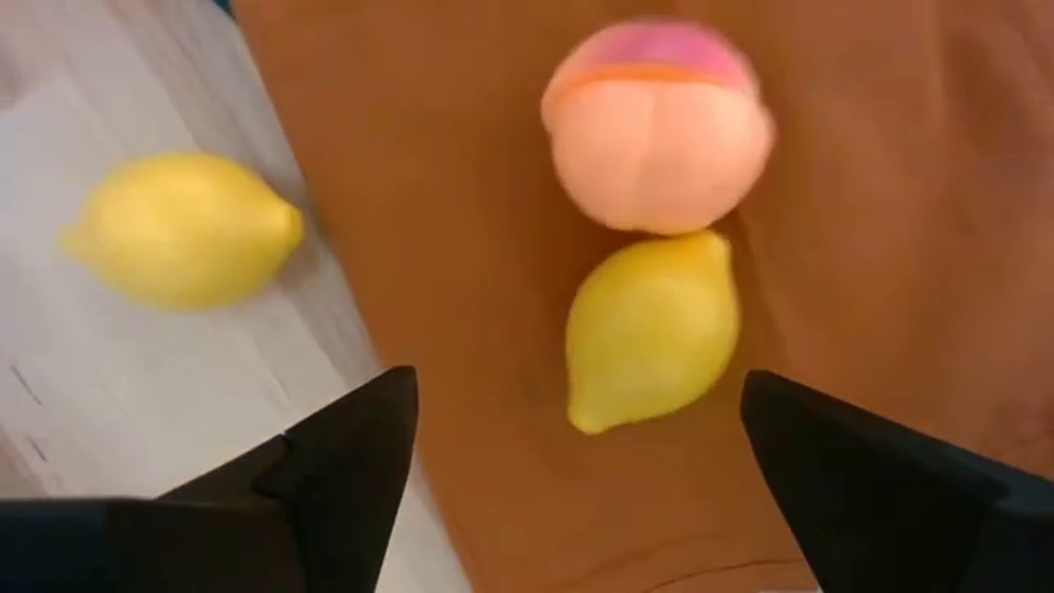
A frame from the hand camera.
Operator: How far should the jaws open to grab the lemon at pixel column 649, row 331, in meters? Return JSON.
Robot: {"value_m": 0.046}
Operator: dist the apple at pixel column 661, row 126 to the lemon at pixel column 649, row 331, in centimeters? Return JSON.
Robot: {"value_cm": 4.9}
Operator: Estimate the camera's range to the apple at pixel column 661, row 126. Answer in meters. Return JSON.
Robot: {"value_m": 0.118}
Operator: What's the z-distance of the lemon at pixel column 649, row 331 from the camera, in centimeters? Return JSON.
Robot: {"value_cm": 13.2}
